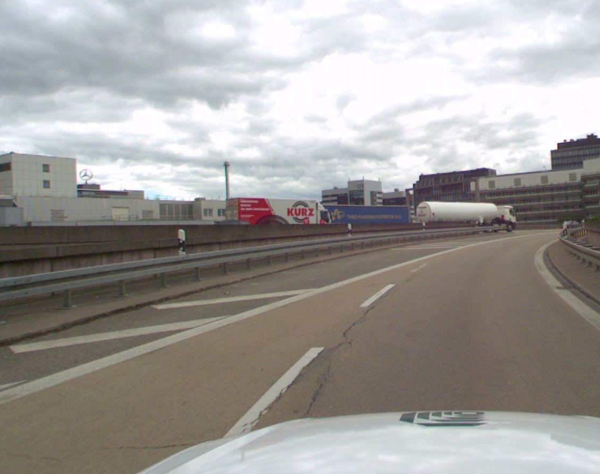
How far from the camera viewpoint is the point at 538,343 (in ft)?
19.3

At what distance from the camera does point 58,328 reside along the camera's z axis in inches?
332

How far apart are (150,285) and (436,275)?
685 cm

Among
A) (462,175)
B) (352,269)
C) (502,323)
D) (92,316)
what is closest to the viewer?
(502,323)

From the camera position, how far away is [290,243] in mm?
17934

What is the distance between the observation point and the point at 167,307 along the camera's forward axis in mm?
10004

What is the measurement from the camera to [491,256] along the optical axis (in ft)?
64.7

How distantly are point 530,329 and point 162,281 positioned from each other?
373 inches

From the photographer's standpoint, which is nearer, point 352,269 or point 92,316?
point 92,316

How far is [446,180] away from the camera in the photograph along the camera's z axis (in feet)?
238

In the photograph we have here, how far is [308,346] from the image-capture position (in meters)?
6.52

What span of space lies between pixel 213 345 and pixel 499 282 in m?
7.36

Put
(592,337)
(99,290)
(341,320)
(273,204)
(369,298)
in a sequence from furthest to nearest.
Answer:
(273,204) > (99,290) > (369,298) > (341,320) > (592,337)

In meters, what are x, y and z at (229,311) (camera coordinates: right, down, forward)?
(-1.05, 1.23, 9.40)

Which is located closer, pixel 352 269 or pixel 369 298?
pixel 369 298

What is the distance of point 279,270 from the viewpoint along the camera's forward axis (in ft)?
52.4

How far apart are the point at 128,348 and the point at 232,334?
47.6 inches

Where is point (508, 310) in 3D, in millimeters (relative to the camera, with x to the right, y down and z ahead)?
(3486, 1231, 8154)

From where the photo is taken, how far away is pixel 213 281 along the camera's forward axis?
43.0 ft

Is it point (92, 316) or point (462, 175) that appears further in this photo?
point (462, 175)

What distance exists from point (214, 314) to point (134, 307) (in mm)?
1773

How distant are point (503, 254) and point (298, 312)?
1422 cm

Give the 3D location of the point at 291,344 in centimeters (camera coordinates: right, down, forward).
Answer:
(-3, 130, 664)
